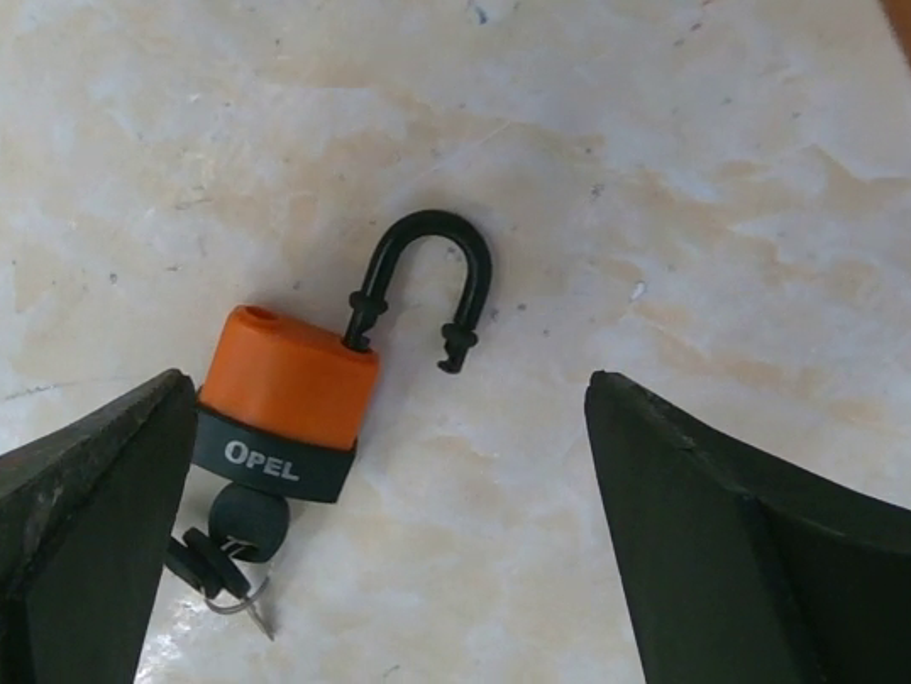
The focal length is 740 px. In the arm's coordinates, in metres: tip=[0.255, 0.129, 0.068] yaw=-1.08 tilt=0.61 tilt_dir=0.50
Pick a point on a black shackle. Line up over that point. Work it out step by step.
Black shackle: pixel (432, 222)
Where the gripper would land: (399, 307)
Error right in the image: about 0.009 m
Error up in the image: about 0.025 m
Image right, in the arm's axes = (cos(yaw), sin(yaw)) = (cos(-1.08), sin(-1.08)) = (0.471, -0.882)
Image up, in the arm's axes = (-sin(yaw), cos(yaw)) = (0.882, 0.471)
Move = error right * image right + error up * image up = 0.009 * (0.471, -0.882) + 0.025 * (0.882, 0.471) = (0.026, 0.004) m
Target = tip + move = (0.255, 0.129) + (0.026, 0.004) = (0.281, 0.133) m
Distance to move = sqrt(0.026^2 + 0.004^2) = 0.026 m
Already lined up (within 0.02 m)? 0.026 >= 0.02, so no
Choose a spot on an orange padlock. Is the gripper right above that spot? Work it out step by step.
Orange padlock: pixel (292, 378)
Where the gripper would land: (399, 307)
Error right in the image: about -0.028 m
Error up in the image: about -0.014 m
Image right, in the arm's axes = (cos(yaw), sin(yaw)) = (cos(-1.08), sin(-1.08)) = (0.471, -0.882)
Image up, in the arm's axes = (-sin(yaw), cos(yaw)) = (0.882, 0.471)
Move = error right * image right + error up * image up = -0.028 * (0.471, -0.882) + (-0.014) * (0.882, 0.471) = (-0.026, 0.018) m
Target = tip + move = (0.255, 0.129) + (-0.026, 0.018) = (0.229, 0.147) m
Distance to move = sqrt((-0.026)^2 + 0.018^2) = 0.032 m
Lined up (within 0.02 m)? 0.032 >= 0.02, so no
